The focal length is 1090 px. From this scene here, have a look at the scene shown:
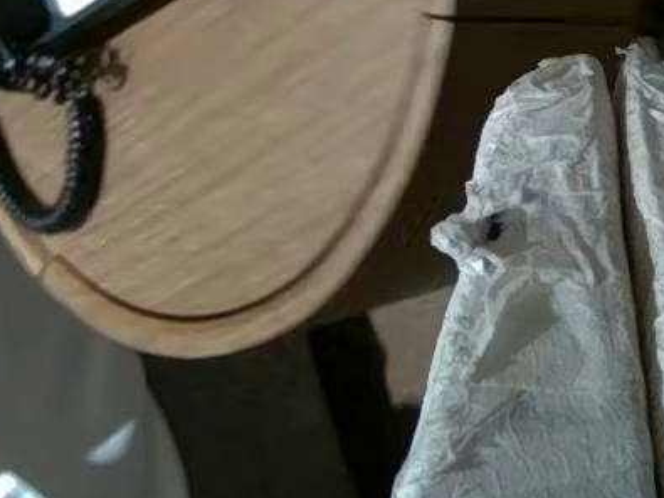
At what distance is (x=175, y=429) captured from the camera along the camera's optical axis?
3.547ft

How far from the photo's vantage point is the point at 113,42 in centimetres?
56.5

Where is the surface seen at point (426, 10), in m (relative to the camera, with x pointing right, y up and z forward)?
(0.036, 0.093, 0.416)

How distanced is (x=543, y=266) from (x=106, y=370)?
0.973m

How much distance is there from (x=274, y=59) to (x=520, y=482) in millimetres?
423

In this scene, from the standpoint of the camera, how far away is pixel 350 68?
17.80 inches

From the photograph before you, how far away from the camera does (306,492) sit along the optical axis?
117.1 cm

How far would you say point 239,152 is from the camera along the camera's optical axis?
511 mm

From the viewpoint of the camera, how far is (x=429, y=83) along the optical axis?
421mm

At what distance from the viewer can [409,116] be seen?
1.413ft

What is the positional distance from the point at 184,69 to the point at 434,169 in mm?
151

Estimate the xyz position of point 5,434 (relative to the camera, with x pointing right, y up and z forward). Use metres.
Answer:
(-0.264, -0.151, 0.954)

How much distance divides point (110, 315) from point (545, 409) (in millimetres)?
543

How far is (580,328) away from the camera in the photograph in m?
0.085

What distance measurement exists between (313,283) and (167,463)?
0.605 m

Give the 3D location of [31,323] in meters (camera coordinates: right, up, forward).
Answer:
(-0.258, -0.063, 0.998)

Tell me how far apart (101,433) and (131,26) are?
21.56 inches

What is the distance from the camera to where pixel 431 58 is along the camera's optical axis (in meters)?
0.419
